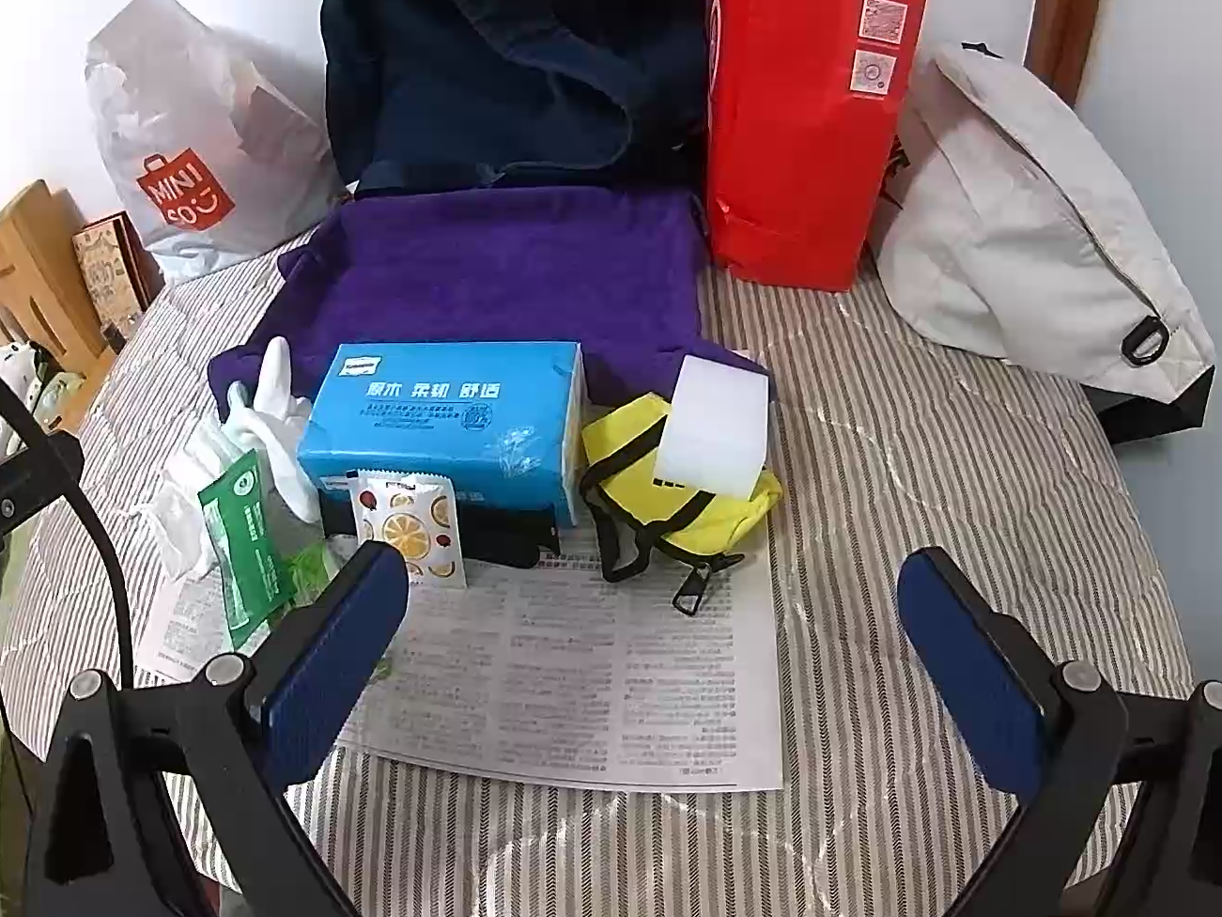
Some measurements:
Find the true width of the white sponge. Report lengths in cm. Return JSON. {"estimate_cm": 5}
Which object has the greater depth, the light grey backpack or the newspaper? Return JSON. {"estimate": "light grey backpack"}
